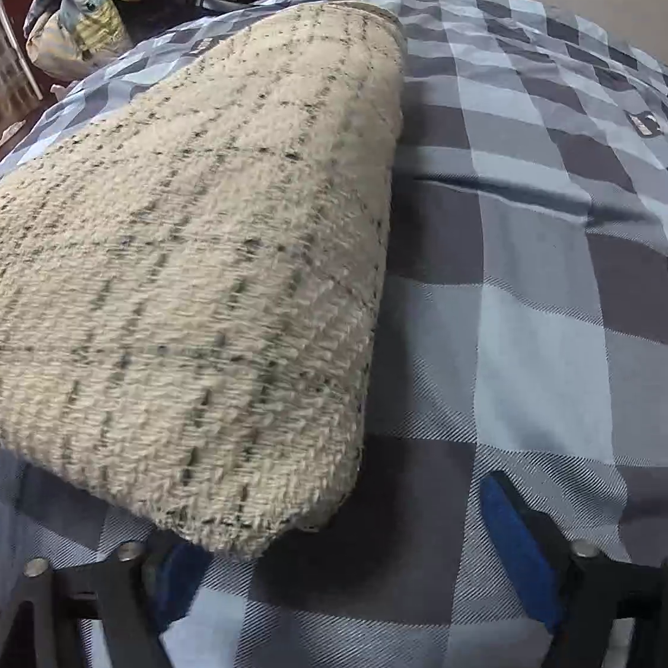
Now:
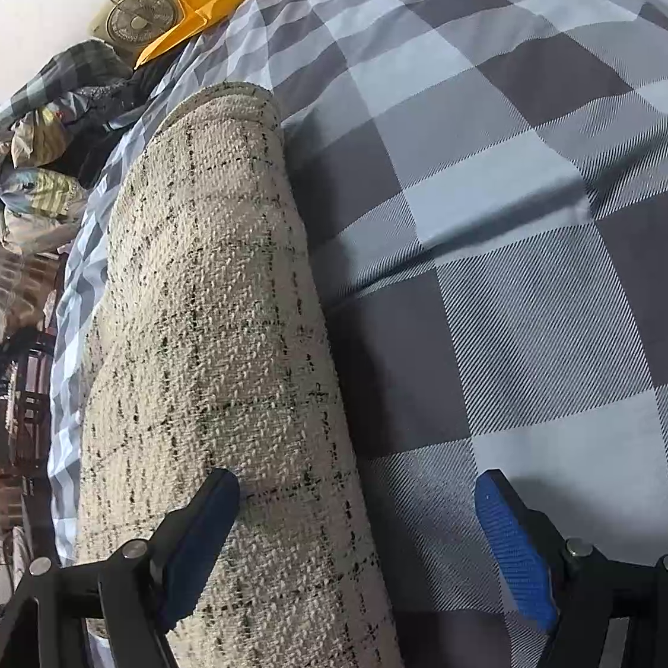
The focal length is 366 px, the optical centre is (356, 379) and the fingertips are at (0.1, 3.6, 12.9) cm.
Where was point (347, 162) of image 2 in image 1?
[437, 118]
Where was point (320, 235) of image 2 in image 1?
[405, 139]
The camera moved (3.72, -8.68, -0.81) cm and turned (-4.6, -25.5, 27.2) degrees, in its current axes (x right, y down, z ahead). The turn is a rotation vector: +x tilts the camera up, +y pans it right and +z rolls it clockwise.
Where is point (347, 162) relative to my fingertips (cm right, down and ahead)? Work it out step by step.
Match in image 1: (437, 118)
Lens distortion: too large to triangulate
Depth by eye ≈ 14.6 cm
Right of the camera ≈ -0.4 cm
Down from the camera ≈ -9.9 cm
Offset = (right, down, depth) - fingertips = (-0.4, -9.9, 14.6) - (0.1, 3.6, 12.9) = (-0.5, -13.5, 1.7) cm
Would closing now pinch that exact spot? no
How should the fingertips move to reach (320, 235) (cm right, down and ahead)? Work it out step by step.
Match in image 1: (405, 139)
Lens distortion: too large to triangulate
Depth by eye ≈ 14.8 cm
Right of the camera ≈ -1.6 cm
Down from the camera ≈ -6.2 cm
Offset = (right, down, depth) - fingertips = (-1.6, -6.2, 14.8) - (0.1, 3.6, 12.9) = (-1.7, -9.8, 1.9) cm
Would closing now pinch that exact spot? no
